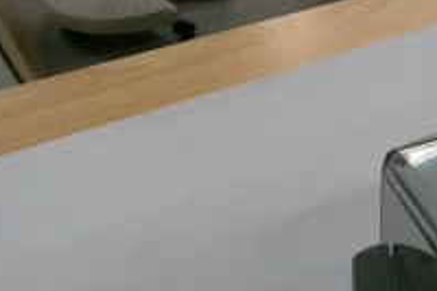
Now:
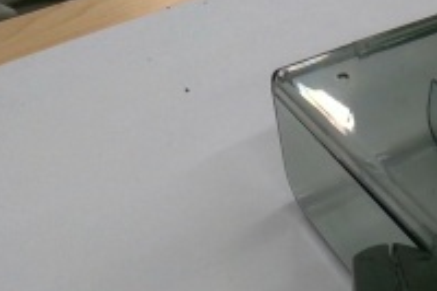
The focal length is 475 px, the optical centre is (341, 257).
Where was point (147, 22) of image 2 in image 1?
out of view
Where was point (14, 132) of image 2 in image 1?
[409, 104]
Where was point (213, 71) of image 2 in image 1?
out of view
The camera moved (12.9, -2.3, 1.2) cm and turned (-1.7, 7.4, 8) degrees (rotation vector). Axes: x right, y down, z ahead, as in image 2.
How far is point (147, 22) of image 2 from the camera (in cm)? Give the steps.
In image 1: out of view, so can't triangulate
Estimated depth ≈ 24.9 cm
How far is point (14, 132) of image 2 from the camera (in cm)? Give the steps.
In image 1: (409, 104)
Lens distortion: small
With the camera's turn undone = (409, 104) rotated by (1.7, -7.4, -8) degrees = (325, 86)
Disparity in x = 325 − 14 = 311 px
Pixels from centre = 325 − 341 = -16 px
Depth = (focal length × move right − pixels from centre × move ahead) / disparity = (475 × 12.9 − (-16) × 1.2) / 311 = (6127.5 − (-19.2)) / 311 = 6146.7 / 311 = 19.8 cm
